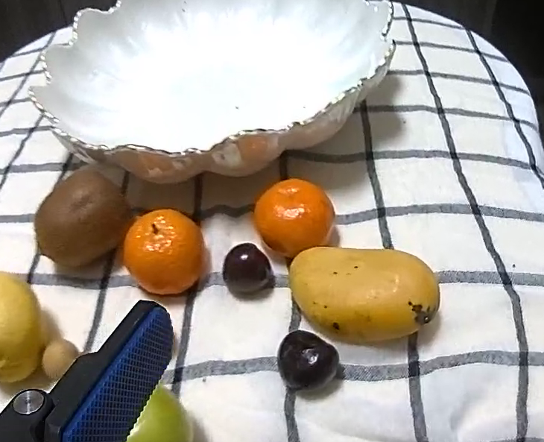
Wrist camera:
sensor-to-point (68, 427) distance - 73 millimetres
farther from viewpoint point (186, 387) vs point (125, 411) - Point (186, 387)
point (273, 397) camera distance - 216 millimetres
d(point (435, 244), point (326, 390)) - 110 millimetres
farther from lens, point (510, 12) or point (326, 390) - Point (510, 12)
